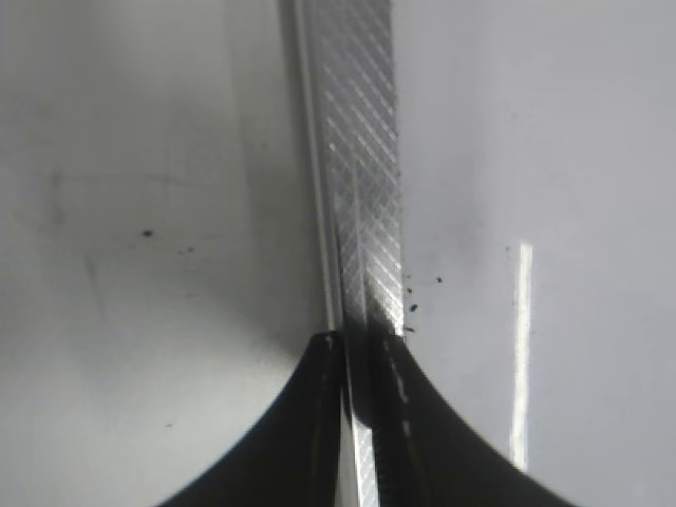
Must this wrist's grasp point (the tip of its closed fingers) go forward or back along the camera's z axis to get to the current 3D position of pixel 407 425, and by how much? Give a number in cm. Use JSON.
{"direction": "back", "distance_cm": 4.0}

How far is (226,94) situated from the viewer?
0.104 m

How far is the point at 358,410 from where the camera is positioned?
11.9cm

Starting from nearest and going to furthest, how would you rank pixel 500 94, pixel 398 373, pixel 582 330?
pixel 398 373, pixel 500 94, pixel 582 330

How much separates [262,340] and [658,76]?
0.378ft

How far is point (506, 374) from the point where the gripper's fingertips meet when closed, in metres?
0.047

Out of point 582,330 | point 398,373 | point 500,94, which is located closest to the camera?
point 398,373

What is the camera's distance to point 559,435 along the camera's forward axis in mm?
151

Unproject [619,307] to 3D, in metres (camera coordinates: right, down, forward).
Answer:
(0.078, 0.020, 0.145)

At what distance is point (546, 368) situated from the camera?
5.63 inches

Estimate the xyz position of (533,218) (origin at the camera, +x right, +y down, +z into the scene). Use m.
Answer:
(0.048, -0.004, 0.128)

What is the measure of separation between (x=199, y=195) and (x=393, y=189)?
0.041m

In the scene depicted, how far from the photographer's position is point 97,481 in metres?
0.118

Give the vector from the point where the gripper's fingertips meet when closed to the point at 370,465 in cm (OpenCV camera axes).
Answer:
(0.5, 1.9, 0.5)

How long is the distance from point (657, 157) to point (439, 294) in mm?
67

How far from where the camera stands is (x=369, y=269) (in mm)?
112

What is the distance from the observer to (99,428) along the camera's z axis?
115mm

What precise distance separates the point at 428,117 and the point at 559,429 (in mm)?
100

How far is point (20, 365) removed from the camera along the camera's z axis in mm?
107

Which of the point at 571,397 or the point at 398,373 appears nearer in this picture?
the point at 398,373

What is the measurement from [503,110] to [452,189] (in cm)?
2.1

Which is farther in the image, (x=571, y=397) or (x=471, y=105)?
(x=571, y=397)

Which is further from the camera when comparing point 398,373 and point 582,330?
point 582,330

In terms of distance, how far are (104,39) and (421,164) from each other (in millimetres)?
68

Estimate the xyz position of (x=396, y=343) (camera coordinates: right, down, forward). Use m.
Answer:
(0.012, 0.023, 0.109)

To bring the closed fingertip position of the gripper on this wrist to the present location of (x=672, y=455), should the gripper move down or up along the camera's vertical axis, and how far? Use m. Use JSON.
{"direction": "down", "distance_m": 0.036}

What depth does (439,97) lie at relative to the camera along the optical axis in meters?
0.113
